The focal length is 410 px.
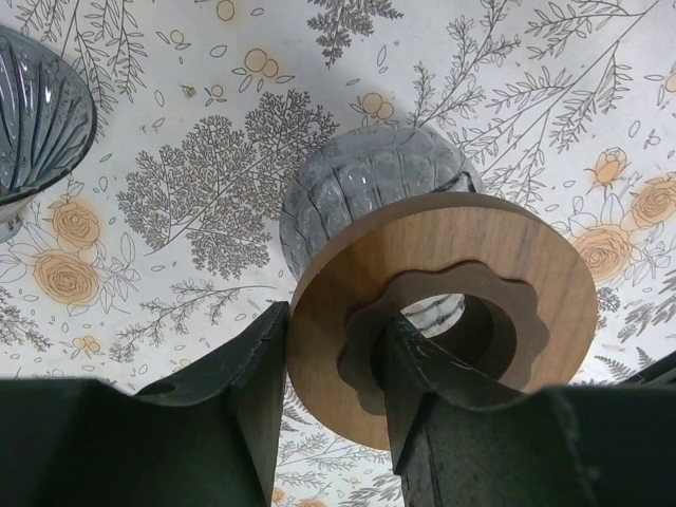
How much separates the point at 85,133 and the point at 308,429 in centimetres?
25.1

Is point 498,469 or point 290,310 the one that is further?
point 290,310

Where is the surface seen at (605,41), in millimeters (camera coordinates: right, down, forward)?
(126, -102, 193)

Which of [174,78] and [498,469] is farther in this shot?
[174,78]

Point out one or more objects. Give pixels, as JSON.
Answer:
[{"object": "wooden ring", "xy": [454, 275]}]

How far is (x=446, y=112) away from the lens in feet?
0.684

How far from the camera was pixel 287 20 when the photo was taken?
189mm

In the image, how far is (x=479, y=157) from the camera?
0.720 ft

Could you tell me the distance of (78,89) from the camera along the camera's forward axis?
0.202 meters

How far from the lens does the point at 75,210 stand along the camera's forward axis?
0.233 meters

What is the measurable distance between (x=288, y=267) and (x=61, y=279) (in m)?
0.143

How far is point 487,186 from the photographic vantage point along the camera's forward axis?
22.7 cm

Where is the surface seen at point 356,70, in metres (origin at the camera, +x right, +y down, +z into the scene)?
(0.008, -0.091, 0.199)

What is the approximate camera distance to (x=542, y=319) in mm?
127

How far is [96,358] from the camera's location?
28.6 centimetres

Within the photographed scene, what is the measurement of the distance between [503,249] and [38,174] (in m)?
0.229

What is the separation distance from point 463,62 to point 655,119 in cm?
10.6

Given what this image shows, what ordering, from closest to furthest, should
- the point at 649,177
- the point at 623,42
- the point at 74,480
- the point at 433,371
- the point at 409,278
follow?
the point at 74,480 → the point at 433,371 → the point at 409,278 → the point at 623,42 → the point at 649,177
